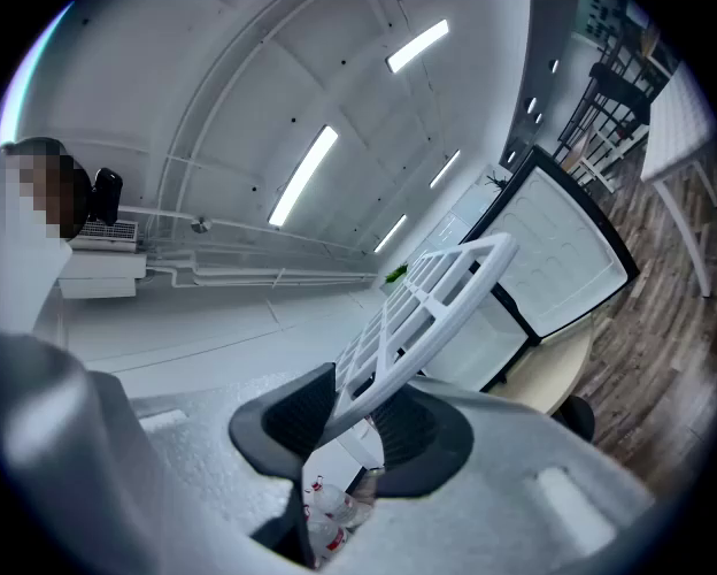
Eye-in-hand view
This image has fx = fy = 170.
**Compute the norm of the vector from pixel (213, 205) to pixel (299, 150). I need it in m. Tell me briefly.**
Straight-line distance, pixel (213, 205) to pixel (299, 150): 1.43 m.

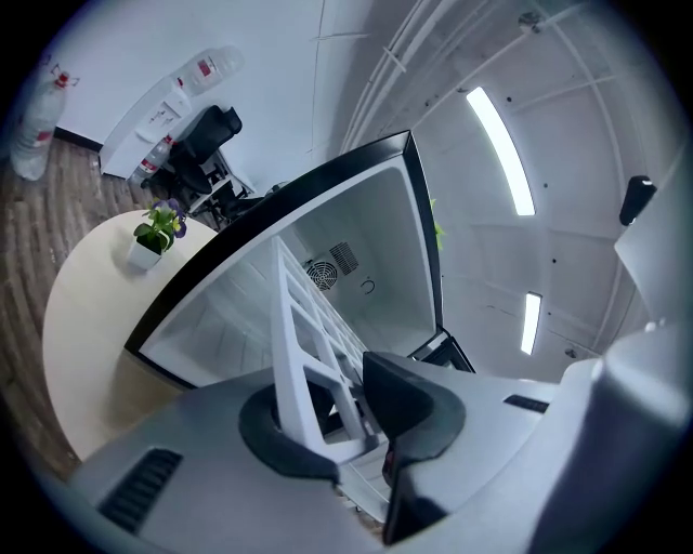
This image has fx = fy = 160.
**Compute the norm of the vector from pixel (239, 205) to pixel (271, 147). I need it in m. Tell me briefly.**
Straight-line distance, pixel (239, 205) to pixel (271, 147): 1.38 m.

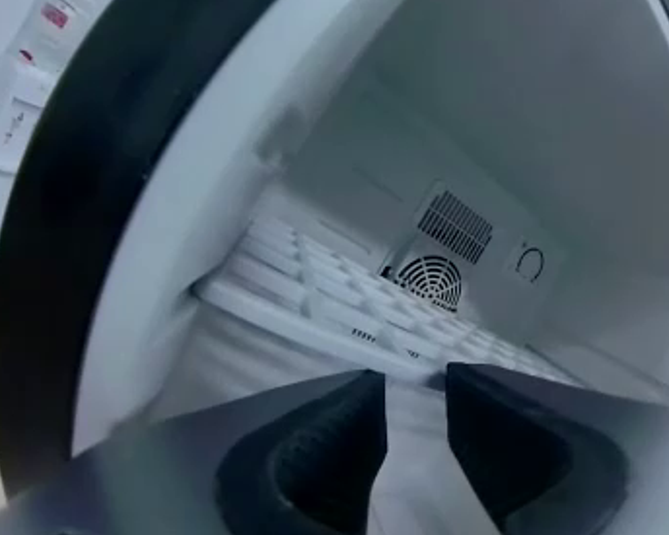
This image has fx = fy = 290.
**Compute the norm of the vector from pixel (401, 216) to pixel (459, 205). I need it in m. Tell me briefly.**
Straight-line distance, pixel (401, 216) to pixel (459, 205): 0.06 m.

